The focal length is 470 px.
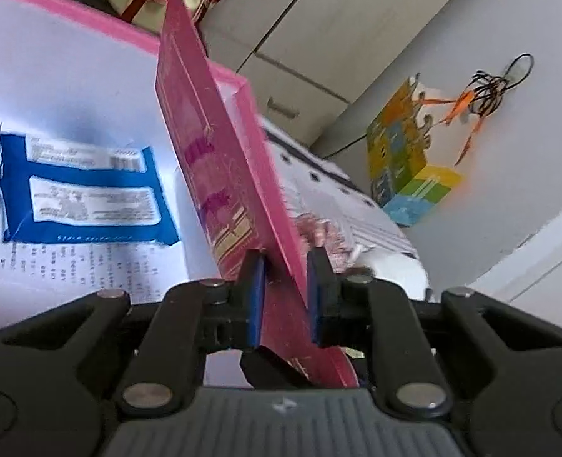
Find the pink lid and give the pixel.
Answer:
(214, 166)

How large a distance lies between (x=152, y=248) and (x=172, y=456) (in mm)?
278

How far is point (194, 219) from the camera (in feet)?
1.117

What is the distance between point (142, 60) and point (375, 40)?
3.184 feet

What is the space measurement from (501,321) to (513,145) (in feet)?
2.852

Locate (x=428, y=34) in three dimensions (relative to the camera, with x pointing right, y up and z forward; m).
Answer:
(0.402, 0.510, 1.134)

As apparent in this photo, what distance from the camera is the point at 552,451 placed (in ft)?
0.162

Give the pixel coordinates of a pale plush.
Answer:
[392, 269]

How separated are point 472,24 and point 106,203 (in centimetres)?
105.0

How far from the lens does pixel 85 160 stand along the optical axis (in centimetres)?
29.4

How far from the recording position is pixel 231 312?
0.336 feet

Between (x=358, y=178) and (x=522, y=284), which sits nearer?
(x=522, y=284)

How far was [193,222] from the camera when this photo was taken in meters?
0.339

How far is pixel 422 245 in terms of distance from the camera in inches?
37.66

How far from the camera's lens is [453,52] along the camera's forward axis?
1.043 metres

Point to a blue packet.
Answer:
[83,191]

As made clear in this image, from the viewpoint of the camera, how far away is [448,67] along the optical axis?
104.1cm

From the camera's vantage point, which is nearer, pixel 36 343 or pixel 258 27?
pixel 36 343

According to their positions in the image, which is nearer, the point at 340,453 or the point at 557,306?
the point at 340,453

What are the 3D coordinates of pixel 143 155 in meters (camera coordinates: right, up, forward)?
(-0.102, 0.052, 0.333)
